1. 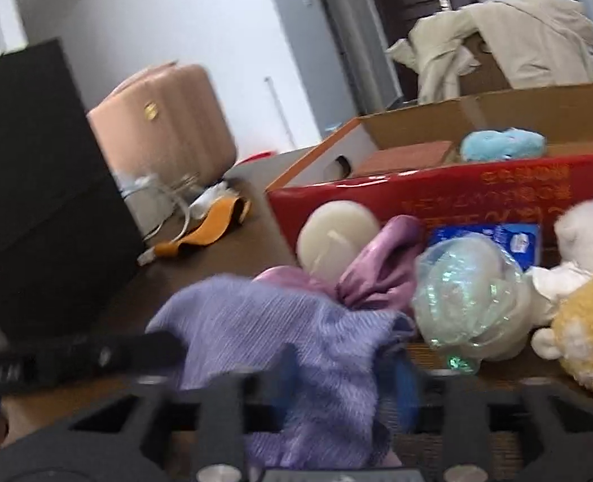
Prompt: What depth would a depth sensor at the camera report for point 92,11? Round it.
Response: In this image, the depth of point 92,11 is roughly 124 inches.

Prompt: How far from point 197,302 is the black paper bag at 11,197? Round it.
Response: The distance separating the black paper bag at 11,197 and point 197,302 is roughly 13 inches.

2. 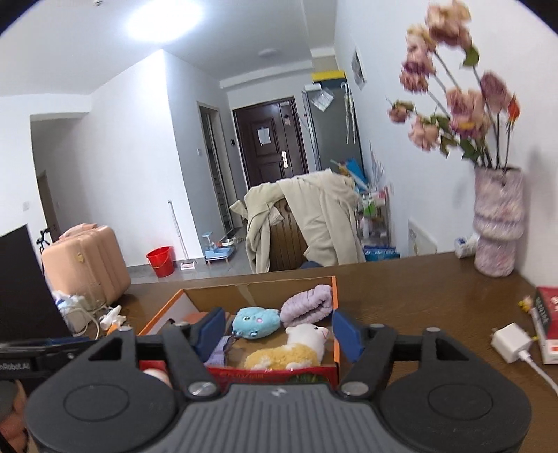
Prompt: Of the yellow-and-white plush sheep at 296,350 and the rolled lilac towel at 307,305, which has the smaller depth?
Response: Looking at the yellow-and-white plush sheep at 296,350 and the rolled lilac towel at 307,305, what sits nearer the lens is the yellow-and-white plush sheep.

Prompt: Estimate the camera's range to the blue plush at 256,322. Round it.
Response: Relative to the camera, the blue plush at 256,322 sits at a depth of 17 inches.

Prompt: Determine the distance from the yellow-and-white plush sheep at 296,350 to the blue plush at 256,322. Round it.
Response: Taking depth into account, the yellow-and-white plush sheep at 296,350 and the blue plush at 256,322 are 5 inches apart.

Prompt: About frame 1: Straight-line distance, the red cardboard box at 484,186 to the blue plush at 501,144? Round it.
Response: Taking depth into account, the red cardboard box at 484,186 and the blue plush at 501,144 are 5 inches apart.

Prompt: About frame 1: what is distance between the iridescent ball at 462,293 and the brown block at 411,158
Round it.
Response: A straight line from the iridescent ball at 462,293 to the brown block at 411,158 would be 10 inches long.

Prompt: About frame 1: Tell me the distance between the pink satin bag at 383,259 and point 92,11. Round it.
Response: Measured in 3D, the distance from the pink satin bag at 383,259 to point 92,11 is 163 inches.

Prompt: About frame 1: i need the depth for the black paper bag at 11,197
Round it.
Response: The range from the camera to the black paper bag at 11,197 is 14 inches.

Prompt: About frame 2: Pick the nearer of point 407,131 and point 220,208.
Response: Of point 220,208 and point 407,131, the one nearer the lens is point 407,131.

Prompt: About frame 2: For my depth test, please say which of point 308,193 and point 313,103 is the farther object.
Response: Measured from the camera, the farther of point 308,193 and point 313,103 is point 313,103.

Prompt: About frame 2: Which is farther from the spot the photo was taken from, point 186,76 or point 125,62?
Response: Comparing how far point 186,76 and point 125,62 are from the camera, the farther is point 186,76.

